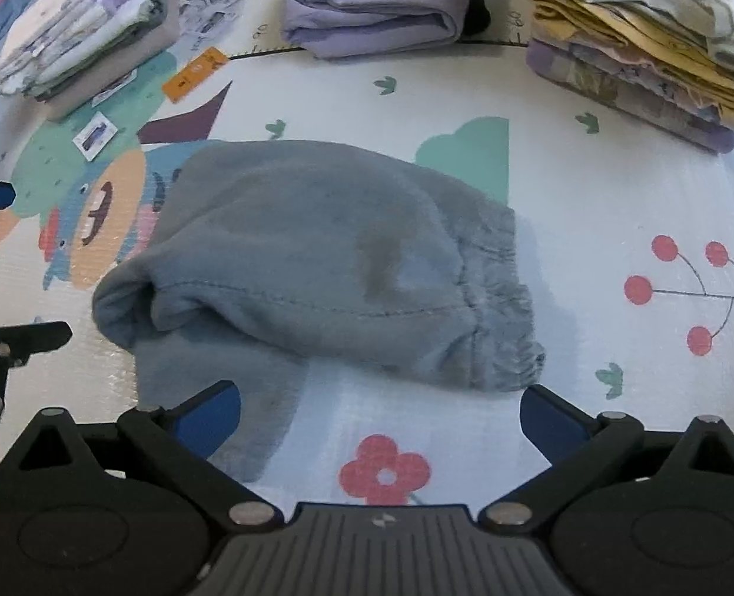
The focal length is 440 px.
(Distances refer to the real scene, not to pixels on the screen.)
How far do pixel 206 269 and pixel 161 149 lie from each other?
0.821 feet

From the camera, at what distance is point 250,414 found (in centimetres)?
28.7

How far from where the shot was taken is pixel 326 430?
0.979 feet

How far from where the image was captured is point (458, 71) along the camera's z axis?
1.218ft

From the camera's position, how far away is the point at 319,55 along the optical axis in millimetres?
395

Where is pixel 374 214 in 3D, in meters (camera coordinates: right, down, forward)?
(0.005, -0.057, 0.293)

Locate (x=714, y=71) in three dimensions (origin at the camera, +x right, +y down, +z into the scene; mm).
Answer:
(243, -157, 202)

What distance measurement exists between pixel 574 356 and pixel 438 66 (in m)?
0.293

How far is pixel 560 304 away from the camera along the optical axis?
0.948 ft

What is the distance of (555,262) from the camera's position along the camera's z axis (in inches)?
11.76

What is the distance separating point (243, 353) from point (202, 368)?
37mm

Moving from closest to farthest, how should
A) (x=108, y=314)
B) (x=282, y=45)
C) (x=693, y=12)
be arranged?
(x=693, y=12), (x=108, y=314), (x=282, y=45)

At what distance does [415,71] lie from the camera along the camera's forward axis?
38.0 cm

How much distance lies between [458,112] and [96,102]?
0.512 m

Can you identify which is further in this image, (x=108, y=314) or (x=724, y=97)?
(x=108, y=314)

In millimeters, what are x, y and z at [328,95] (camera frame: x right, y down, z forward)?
(-39, -196, 393)

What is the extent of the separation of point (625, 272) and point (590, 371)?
0.265 ft

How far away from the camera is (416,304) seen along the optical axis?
255 mm

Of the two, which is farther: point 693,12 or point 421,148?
point 421,148

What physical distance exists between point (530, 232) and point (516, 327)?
98 mm

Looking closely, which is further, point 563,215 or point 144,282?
point 563,215

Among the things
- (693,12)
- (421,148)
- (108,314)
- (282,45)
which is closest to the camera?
(693,12)

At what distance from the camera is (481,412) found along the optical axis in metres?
0.280
